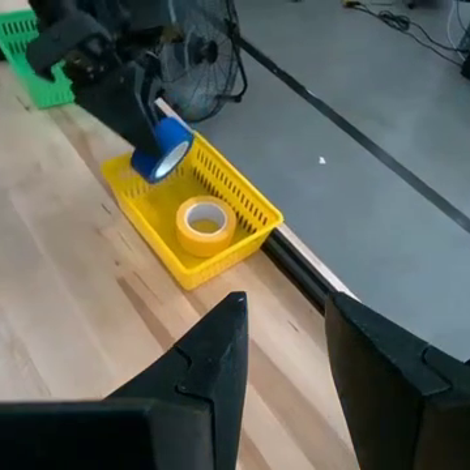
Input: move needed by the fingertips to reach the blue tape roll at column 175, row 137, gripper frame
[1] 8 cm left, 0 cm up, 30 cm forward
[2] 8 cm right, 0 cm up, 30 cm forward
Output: [1] 8 cm left, 0 cm up, 30 cm forward
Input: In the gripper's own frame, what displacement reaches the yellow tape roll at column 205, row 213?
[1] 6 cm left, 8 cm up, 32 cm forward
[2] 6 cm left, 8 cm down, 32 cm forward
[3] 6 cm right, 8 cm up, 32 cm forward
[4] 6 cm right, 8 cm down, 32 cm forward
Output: [2] 6 cm left, 8 cm down, 32 cm forward
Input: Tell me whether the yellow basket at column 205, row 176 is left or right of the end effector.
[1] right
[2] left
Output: [2] left
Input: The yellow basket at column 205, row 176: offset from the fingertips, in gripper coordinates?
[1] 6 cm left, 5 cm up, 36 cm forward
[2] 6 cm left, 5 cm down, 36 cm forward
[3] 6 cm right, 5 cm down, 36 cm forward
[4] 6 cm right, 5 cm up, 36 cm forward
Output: [2] 6 cm left, 5 cm down, 36 cm forward
